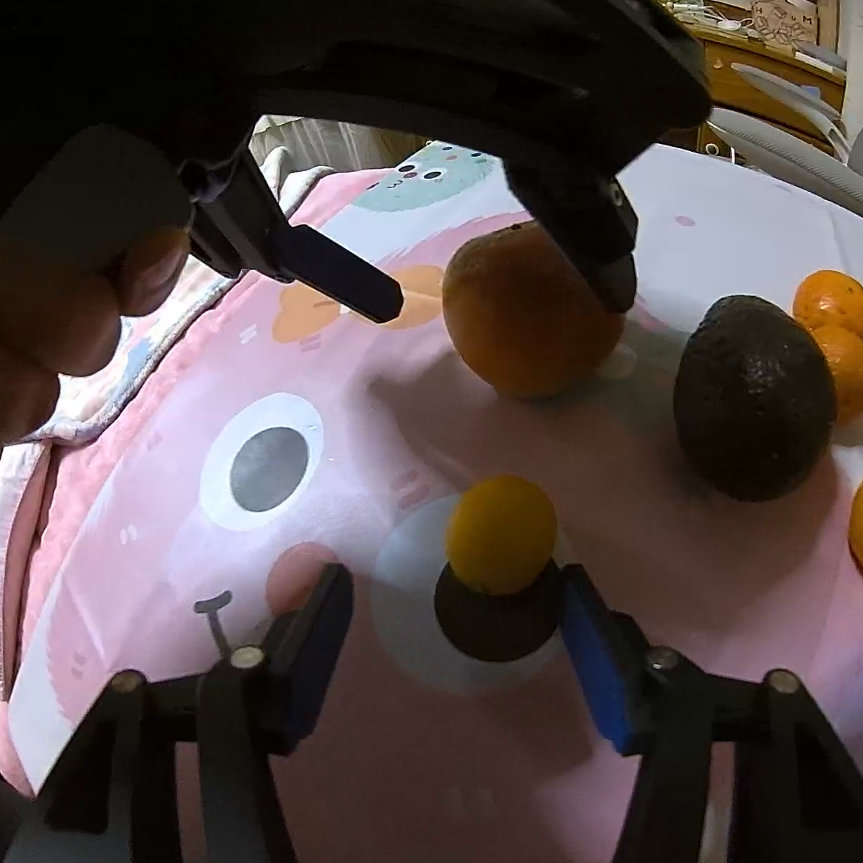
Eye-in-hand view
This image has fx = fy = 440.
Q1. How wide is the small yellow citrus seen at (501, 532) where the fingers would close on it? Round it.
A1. approx. 3cm

